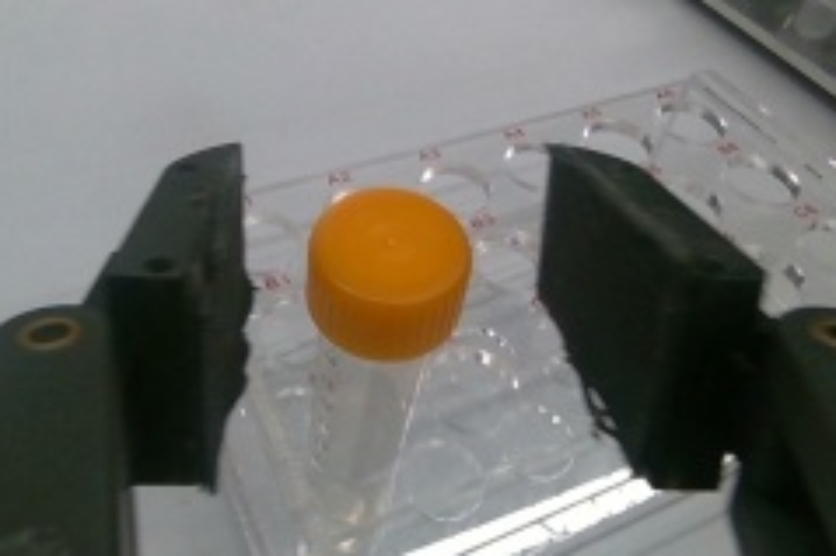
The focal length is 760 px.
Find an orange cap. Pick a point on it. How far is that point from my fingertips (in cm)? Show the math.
Where the fingertips would meet: at (382, 246), depth ≈ 11.4 cm
Orange cap: at (386, 243), depth ≈ 9.5 cm
Forward = object depth − fingertip depth = 9.5 − 11.4 = -1.9 cm
Right of the fingertips ≈ -0.1 cm
Down from the fingertips ≈ -0.2 cm
Total distance = √(forward² + right² + down²) = √((-1.9)² + (-0.1)² + (-0.2)²) = 1.9 cm
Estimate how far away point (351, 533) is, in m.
0.12
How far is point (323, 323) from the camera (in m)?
0.10
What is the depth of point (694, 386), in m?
0.08
